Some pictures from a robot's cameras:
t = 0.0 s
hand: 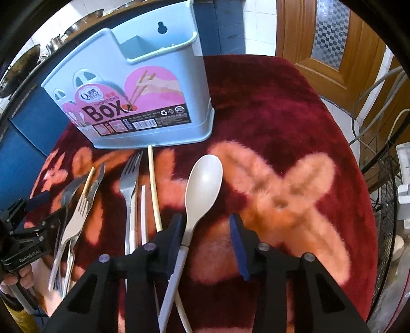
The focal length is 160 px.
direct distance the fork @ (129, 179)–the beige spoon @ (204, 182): 7.5cm
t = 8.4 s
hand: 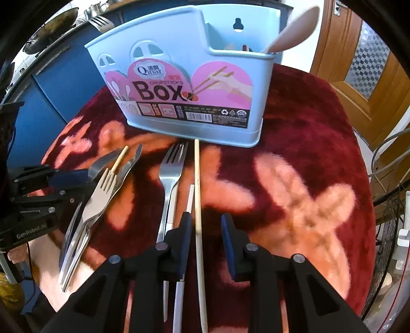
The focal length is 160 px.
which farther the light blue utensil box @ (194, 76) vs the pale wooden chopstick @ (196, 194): The pale wooden chopstick
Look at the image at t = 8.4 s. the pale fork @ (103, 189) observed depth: 14.0cm
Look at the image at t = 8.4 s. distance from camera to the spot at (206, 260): 11.3cm
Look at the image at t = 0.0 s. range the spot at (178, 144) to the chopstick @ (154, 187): 5.8cm
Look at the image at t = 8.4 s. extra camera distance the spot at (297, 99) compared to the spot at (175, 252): 12.7cm
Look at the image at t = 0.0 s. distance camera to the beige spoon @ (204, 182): 13.3cm
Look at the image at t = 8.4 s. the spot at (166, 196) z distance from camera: 14.0cm
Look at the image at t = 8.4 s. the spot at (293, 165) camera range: 15.3cm
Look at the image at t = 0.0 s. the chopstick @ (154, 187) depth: 14.1cm
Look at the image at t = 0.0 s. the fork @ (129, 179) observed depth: 14.4cm
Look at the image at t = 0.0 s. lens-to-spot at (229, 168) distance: 14.7cm
